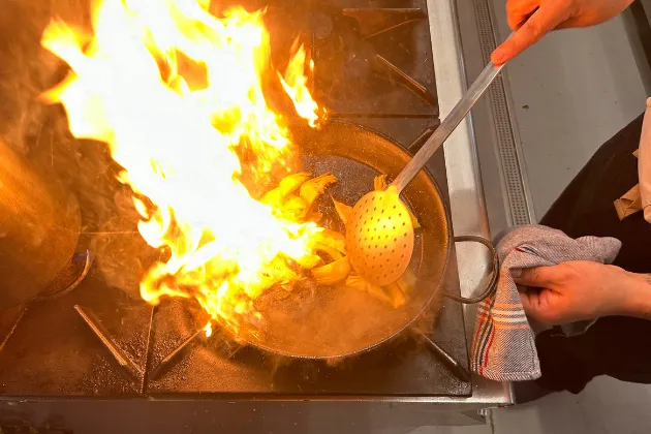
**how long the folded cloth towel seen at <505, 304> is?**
0.207 metres

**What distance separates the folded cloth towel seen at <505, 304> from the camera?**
0.728 metres

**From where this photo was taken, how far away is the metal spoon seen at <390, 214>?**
0.782 metres

